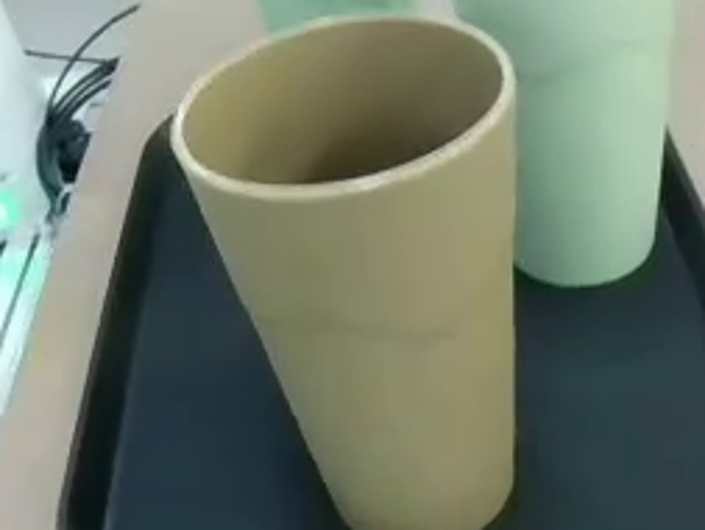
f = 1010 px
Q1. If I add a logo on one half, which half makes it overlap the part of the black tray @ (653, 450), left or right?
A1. right

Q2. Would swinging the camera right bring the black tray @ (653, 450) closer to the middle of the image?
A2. yes

